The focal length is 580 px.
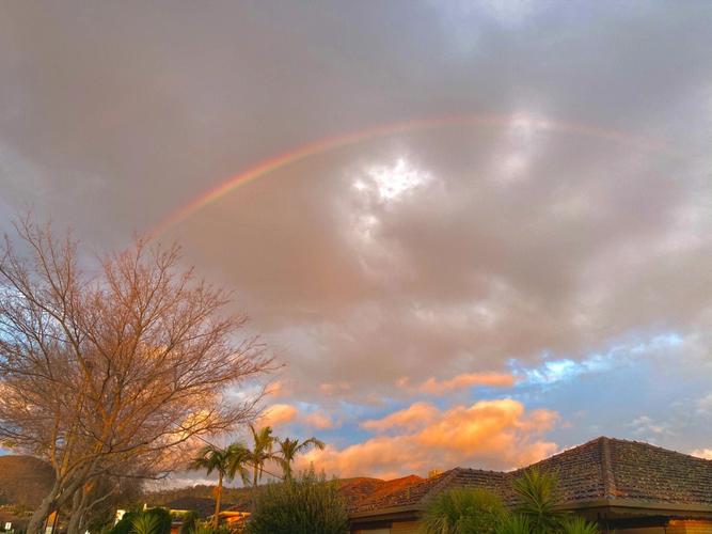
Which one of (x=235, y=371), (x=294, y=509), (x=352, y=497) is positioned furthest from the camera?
(x=352, y=497)

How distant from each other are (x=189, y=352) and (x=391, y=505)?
48.0 feet

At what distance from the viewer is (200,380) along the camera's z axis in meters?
12.4

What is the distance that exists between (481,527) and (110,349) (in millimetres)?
10199

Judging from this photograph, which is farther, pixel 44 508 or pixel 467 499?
pixel 467 499

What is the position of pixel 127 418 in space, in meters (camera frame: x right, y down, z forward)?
(-4.56, 3.01, 11.64)

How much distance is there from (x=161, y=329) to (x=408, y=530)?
14.1 m

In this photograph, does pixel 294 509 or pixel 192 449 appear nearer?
pixel 192 449

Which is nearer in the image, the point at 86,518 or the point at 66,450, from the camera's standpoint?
the point at 66,450

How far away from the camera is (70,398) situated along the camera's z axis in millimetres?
11852

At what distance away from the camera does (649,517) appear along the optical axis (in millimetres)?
17031

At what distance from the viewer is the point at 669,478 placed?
19.1 m

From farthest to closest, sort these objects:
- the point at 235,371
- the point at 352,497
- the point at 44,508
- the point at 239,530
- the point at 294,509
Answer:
the point at 352,497 → the point at 239,530 → the point at 294,509 → the point at 235,371 → the point at 44,508

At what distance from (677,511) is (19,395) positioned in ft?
55.8

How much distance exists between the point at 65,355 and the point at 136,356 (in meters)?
1.44

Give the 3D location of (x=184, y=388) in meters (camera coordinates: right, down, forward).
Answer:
(-3.39, 2.39, 11.50)

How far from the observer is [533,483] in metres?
14.2

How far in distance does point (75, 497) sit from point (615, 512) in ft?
58.1

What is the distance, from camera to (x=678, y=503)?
52.5ft

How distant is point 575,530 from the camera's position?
1201cm

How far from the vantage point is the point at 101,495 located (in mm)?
28438

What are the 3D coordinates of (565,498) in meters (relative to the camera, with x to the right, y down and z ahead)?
(6.05, 6.69, 16.89)

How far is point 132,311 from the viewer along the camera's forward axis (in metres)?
12.2
